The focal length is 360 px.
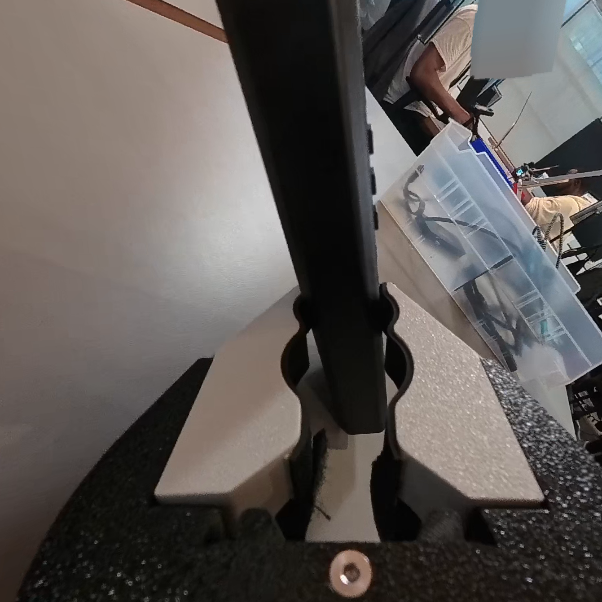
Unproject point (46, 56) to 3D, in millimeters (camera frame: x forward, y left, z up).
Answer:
(189, 112, 110)

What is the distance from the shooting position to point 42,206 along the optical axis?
5.70 inches

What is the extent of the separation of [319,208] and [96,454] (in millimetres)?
94

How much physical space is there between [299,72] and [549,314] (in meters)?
0.375

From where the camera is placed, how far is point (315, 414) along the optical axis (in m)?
0.170

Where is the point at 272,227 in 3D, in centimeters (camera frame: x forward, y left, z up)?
(23.4, 1.4, 4.5)

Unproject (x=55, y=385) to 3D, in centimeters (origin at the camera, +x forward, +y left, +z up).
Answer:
(11.5, 6.9, -2.5)

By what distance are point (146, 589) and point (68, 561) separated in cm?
1.6

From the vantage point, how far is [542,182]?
1.831 m

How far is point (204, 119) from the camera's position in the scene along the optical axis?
250 mm

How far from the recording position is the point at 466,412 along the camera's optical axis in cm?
7.3

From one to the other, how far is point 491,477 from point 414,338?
4.4 centimetres

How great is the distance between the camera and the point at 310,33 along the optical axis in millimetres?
65

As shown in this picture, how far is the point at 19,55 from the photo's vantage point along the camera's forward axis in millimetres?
178

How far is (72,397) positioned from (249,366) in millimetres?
60

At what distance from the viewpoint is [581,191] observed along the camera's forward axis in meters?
3.002

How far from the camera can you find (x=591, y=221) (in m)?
4.531
